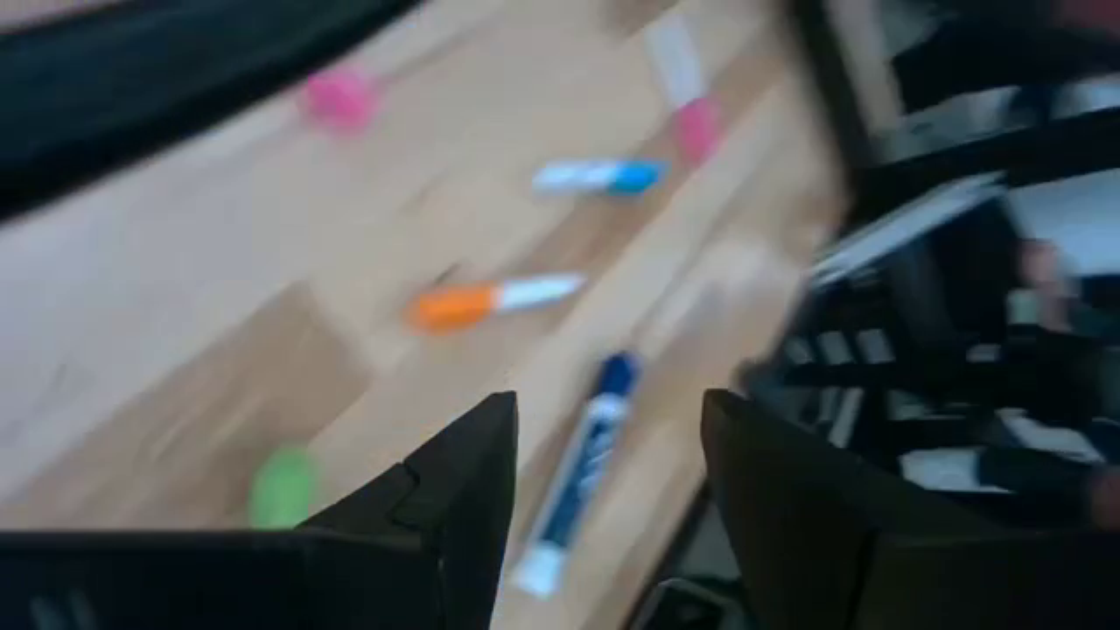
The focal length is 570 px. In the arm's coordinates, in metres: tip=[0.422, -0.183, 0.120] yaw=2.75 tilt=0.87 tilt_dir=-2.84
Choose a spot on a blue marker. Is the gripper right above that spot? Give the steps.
Blue marker: pixel (587, 445)
Where the gripper would land: (350, 415)
Offset right in the picture ≈ 0.107 m
Offset up in the picture ≈ -0.014 m
Picture right, in the arm's axes = (cos(yaw), sin(yaw)) = (cos(2.75), sin(2.75)) = (-0.924, 0.382)
Picture up, in the arm's axes = (-sin(yaw), cos(yaw)) = (-0.382, -0.924)
Move = offset right · picture right + offset up · picture up = 0.107 · (-0.924, 0.382) + (-0.014) · (-0.382, -0.924) = (-0.094, 0.054) m
New position = tip + move = (0.422, -0.183) + (-0.094, 0.054) = (0.328, -0.129) m
Length of the move = √((-0.094)² + 0.054²) = 0.108 m
Lined up (within 0.02 m)? 0.108 ≥ 0.02, so no
